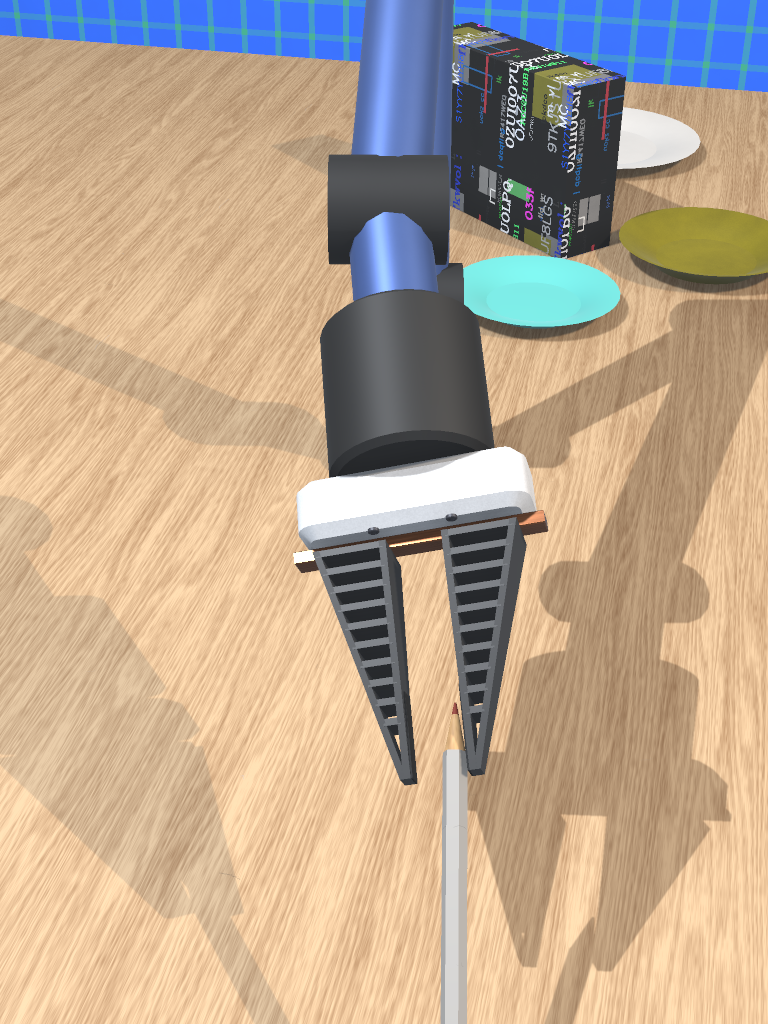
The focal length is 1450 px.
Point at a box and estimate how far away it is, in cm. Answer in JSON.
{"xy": [534, 141], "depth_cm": 125.6}
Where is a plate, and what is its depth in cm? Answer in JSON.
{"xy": [538, 291], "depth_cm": 121.5}
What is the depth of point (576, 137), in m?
1.222
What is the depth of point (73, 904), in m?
0.661
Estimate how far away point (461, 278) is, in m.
0.898
